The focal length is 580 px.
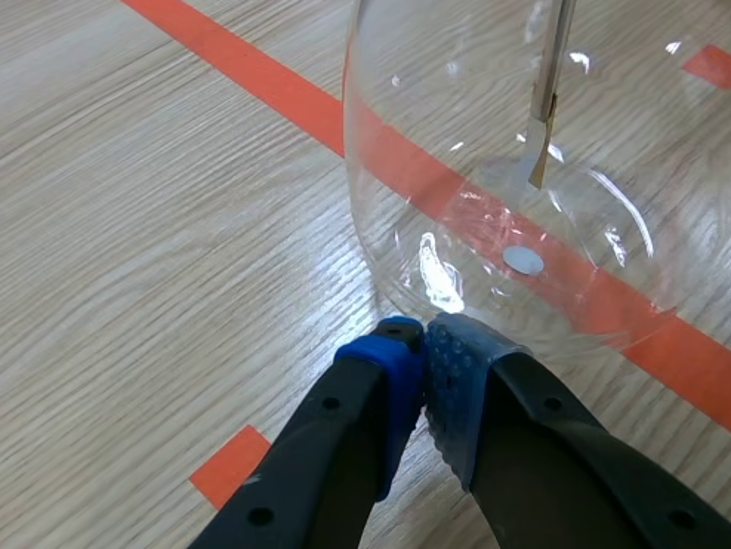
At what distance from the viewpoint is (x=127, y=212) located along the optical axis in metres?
0.204

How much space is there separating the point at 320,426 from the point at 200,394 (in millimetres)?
85

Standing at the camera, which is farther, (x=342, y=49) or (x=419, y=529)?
(x=342, y=49)

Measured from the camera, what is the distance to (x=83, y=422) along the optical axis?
0.156 m

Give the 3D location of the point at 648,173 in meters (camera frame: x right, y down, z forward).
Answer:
(0.090, -0.032, 0.185)

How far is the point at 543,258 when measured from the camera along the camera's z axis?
0.551ft

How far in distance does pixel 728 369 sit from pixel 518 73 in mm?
132

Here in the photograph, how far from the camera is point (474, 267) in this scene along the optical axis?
170 mm

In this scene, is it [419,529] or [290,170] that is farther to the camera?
[290,170]

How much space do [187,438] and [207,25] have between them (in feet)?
0.655

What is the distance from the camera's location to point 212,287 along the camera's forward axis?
0.179 metres

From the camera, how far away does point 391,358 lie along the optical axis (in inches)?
4.19

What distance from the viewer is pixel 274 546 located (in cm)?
6.0

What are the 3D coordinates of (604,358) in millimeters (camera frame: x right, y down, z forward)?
(62, 22, 149)

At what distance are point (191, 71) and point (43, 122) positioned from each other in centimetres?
6.3

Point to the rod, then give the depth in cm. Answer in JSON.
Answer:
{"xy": [551, 85], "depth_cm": 13.0}

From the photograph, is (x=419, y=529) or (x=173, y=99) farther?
(x=173, y=99)

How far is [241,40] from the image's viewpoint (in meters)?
0.262
